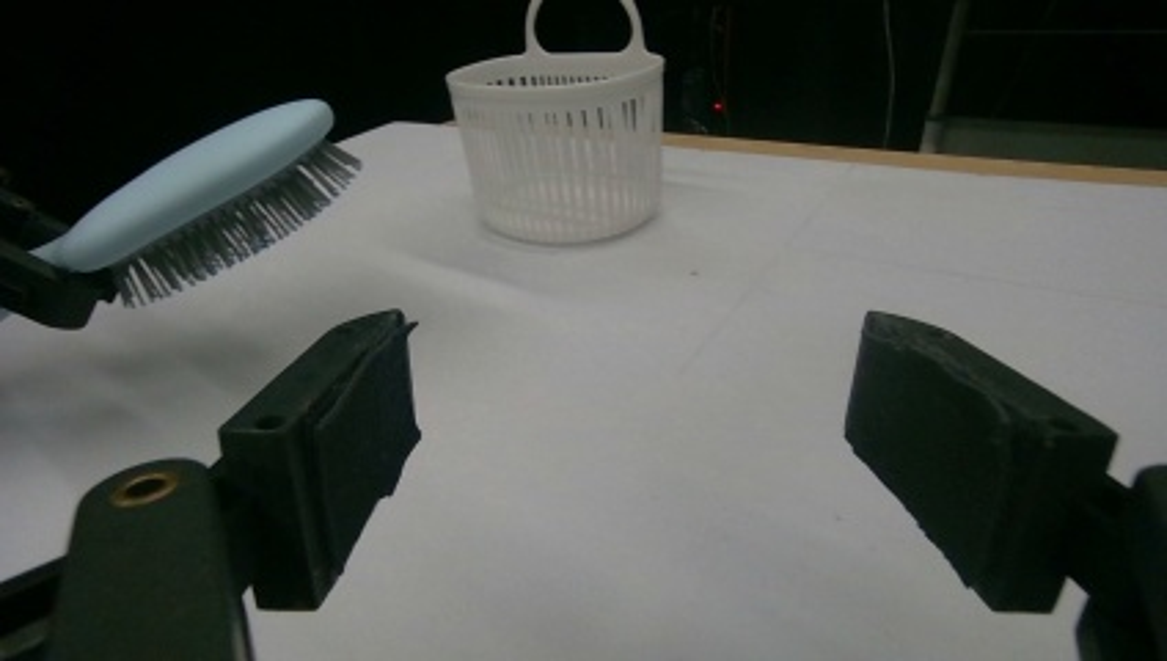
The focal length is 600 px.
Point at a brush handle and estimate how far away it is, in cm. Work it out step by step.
Position in the image: (224, 166)
Edge pixels: (48, 261), (329, 109)
Size in the image = √((329 − 48)² + (261 − 109)²) = 319 px
Real size ≈ 12.3 cm
Distance from the camera = focal length × real size ÷ size in the image = 600 × 12.3 ÷ 319 = 23.1 cm
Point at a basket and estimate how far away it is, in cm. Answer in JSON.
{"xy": [557, 114], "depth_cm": 31.3}
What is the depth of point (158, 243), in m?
0.223
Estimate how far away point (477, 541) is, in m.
0.189
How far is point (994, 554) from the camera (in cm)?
7.1
